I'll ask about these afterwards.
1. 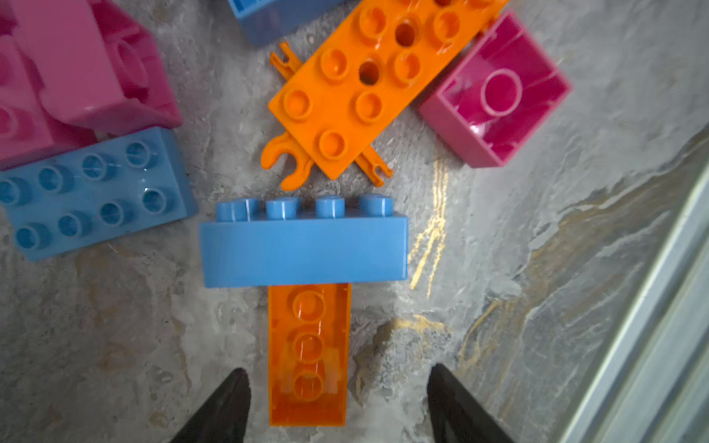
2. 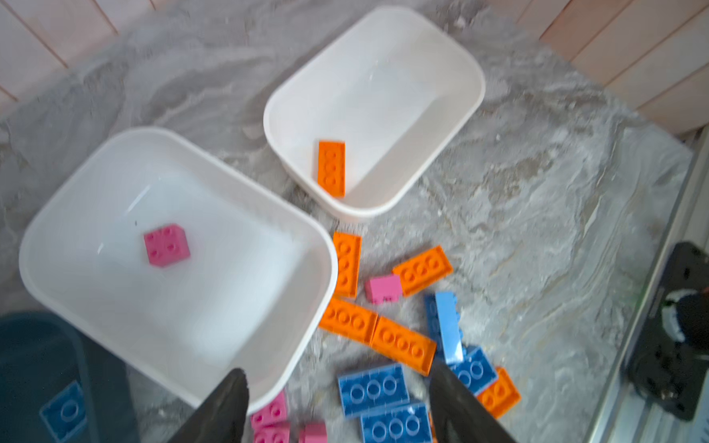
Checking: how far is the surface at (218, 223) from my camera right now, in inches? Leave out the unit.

11.4

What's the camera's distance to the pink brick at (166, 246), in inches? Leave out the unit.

10.0

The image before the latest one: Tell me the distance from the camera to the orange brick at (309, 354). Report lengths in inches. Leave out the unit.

4.3

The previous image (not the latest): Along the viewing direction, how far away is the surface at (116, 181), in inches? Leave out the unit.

3.7

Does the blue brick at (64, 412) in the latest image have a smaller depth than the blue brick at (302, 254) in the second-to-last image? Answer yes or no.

no

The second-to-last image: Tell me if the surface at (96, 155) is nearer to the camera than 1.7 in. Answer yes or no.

no

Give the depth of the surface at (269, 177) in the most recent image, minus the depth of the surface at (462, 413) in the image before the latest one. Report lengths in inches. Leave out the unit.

9.7

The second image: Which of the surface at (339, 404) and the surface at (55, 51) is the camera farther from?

surface at (55, 51)

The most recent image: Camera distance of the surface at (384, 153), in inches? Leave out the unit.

13.7

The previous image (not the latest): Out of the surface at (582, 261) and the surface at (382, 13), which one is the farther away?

surface at (582, 261)

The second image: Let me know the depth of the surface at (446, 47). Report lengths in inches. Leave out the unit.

13.3

